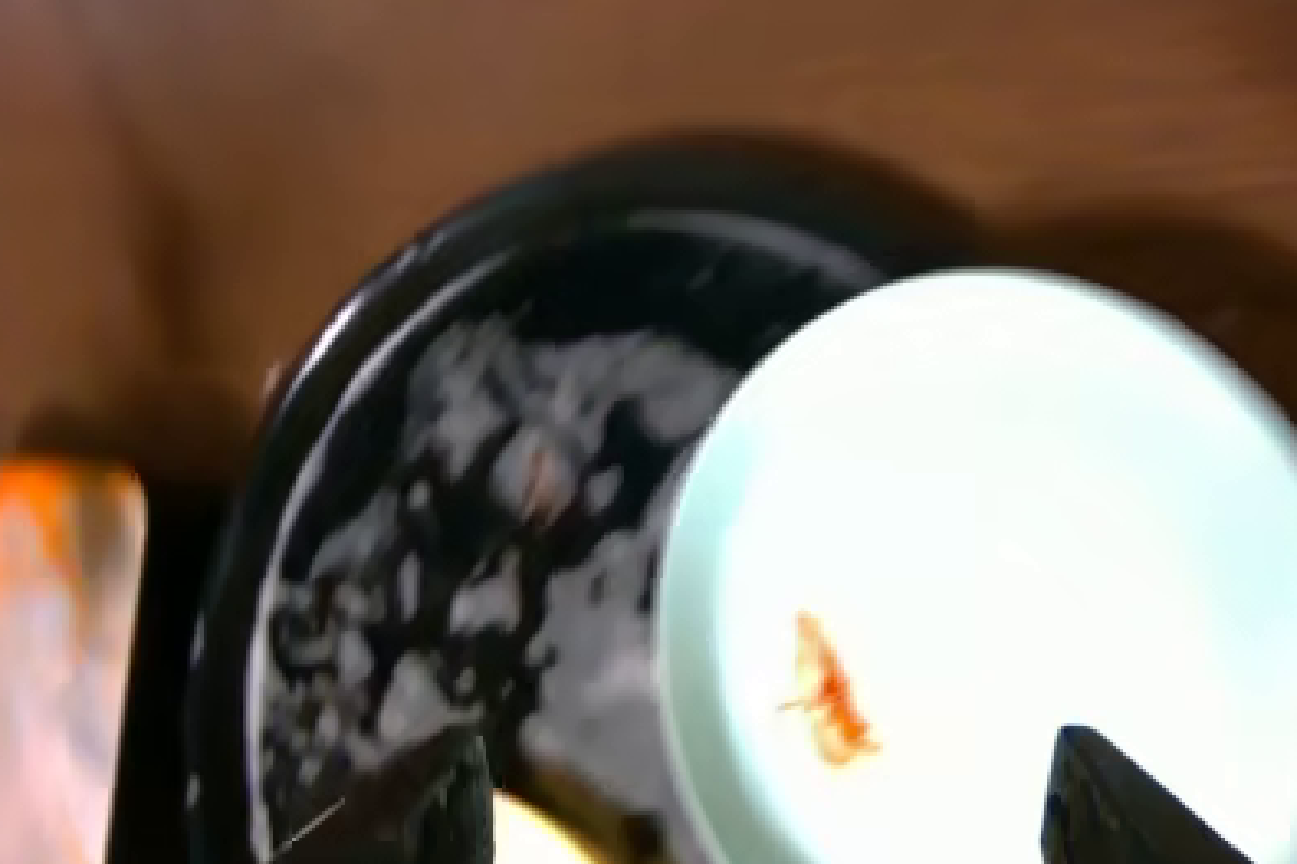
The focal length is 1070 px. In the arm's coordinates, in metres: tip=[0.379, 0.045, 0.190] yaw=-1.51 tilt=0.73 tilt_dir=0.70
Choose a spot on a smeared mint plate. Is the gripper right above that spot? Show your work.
Smeared mint plate: pixel (1029, 632)
Where the gripper would land: (1112, 669)
Error right in the image: about -0.020 m
Error up in the image: about 0.008 m
Image right, in the arm's axes = (cos(yaw), sin(yaw)) = (cos(-1.51), sin(-1.51)) = (0.061, -0.998)
Image up, in the arm's axes = (-sin(yaw), cos(yaw)) = (0.998, 0.061)
Move = error right * image right + error up * image up = -0.020 * (0.061, -0.998) + 0.008 * (0.998, 0.061) = (0.007, 0.020) m
Goal = tip + move = (0.379, 0.045) + (0.007, 0.020) = (0.386, 0.065) m
Distance to move = sqrt(0.007^2 + 0.020^2) = 0.021 m
Lined up (within 0.02 m)? 0.021 >= 0.02, so no
